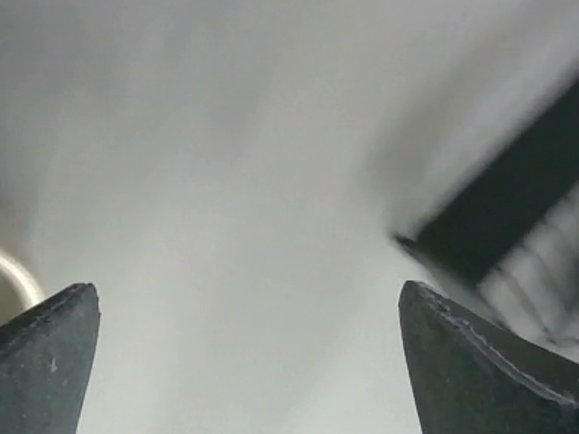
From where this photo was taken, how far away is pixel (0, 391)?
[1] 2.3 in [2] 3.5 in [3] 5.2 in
[2] 3.5 in

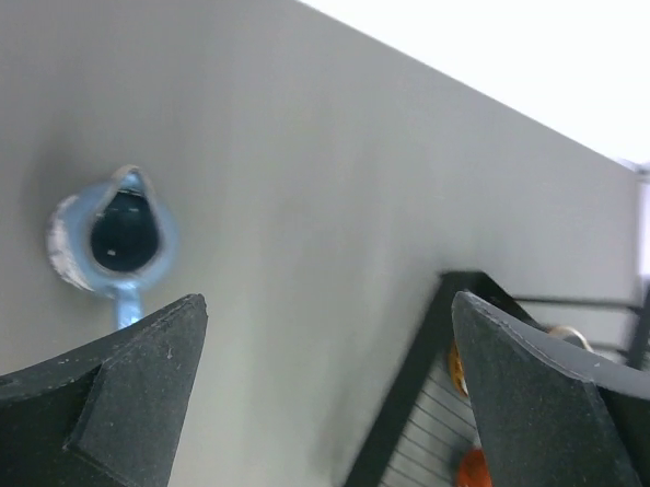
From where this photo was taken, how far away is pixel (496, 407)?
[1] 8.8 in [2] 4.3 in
[2] 4.3 in

